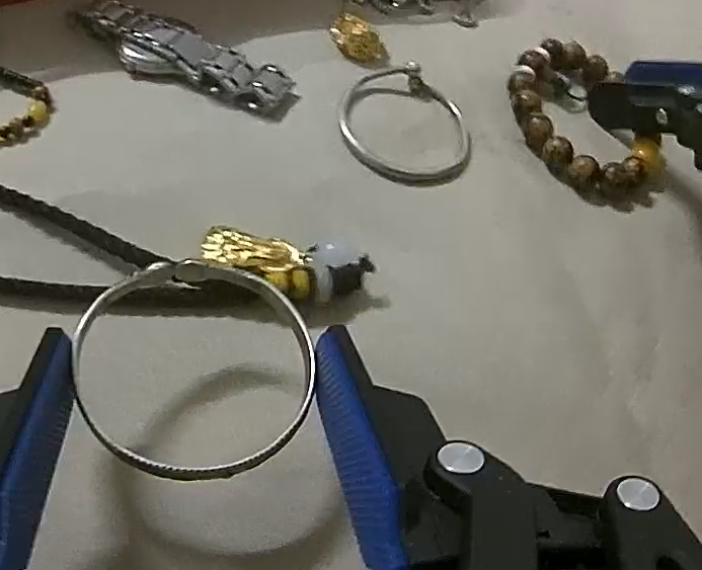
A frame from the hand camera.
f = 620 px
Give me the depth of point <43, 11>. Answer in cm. ~20.1 cm
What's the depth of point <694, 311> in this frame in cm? ~19.0 cm
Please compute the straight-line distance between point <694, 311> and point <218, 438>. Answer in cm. ~15.8 cm
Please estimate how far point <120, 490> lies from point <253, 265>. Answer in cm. ~6.6 cm
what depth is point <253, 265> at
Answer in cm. ~16.0 cm
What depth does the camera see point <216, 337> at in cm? ~15.1 cm
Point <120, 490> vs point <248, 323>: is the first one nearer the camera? Yes
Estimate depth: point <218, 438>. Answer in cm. ~13.8 cm
